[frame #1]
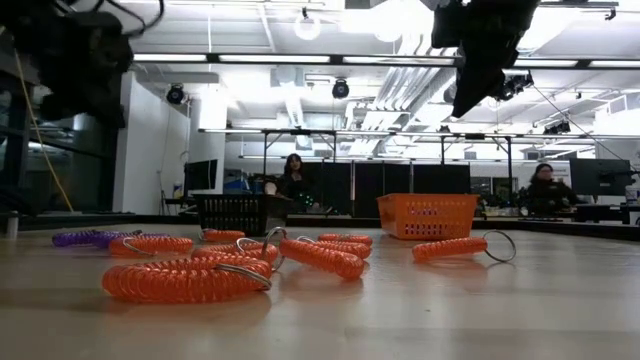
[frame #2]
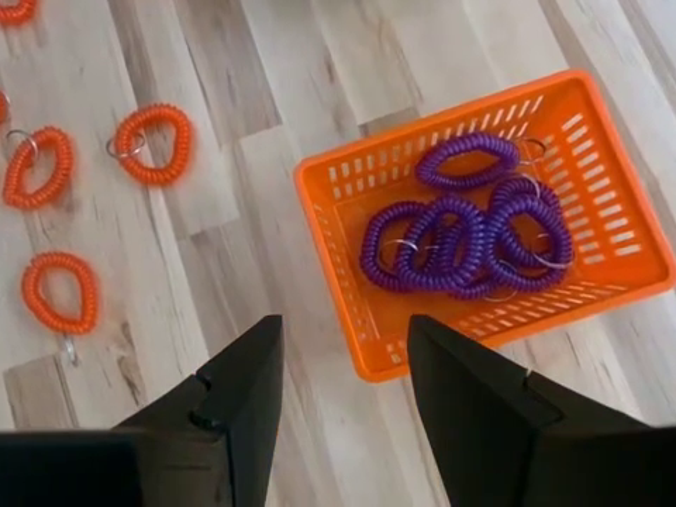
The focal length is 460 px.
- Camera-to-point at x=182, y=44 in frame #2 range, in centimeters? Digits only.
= 30.3
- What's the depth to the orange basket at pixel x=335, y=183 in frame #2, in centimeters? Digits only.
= 25.7
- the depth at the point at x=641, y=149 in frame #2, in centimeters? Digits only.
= 28.3
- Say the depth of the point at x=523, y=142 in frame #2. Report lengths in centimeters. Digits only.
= 27.8
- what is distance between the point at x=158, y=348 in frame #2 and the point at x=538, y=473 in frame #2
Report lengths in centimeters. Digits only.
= 25.9
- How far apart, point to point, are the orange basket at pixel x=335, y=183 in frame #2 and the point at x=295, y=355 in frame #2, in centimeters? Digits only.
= 10.5
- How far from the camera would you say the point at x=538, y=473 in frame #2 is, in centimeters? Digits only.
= 5.8
